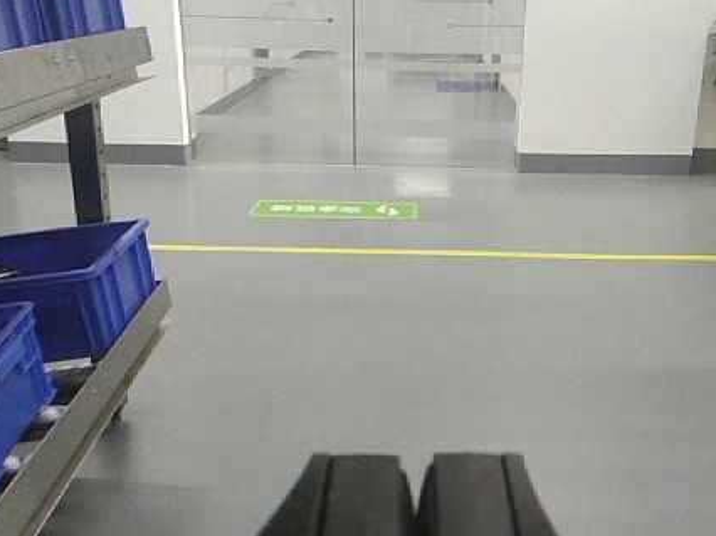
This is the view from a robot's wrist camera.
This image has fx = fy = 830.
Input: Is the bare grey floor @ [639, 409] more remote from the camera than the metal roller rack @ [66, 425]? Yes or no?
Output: Yes
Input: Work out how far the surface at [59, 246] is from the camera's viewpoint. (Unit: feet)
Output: ~5.5 ft
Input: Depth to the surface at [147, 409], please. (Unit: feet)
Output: ~6.6 ft
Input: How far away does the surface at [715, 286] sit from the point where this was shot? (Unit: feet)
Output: ~9.1 ft
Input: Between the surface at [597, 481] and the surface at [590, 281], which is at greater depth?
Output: The surface at [590, 281]
